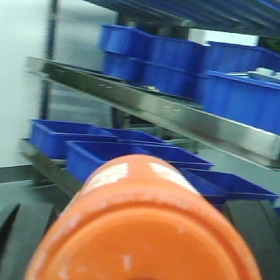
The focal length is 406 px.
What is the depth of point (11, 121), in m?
2.641
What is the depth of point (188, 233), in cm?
7.9
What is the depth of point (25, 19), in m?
2.565
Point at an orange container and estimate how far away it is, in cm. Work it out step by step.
Pixel: (142, 271)
Opposite edges: (41, 241), (245, 241)
Span in pixels = 245 − 41 = 204 px
True span ≈ 4.0 cm
Depth = focal length × true span ÷ span in pixels = 406 × 4.0 ÷ 204 = 8.0 cm
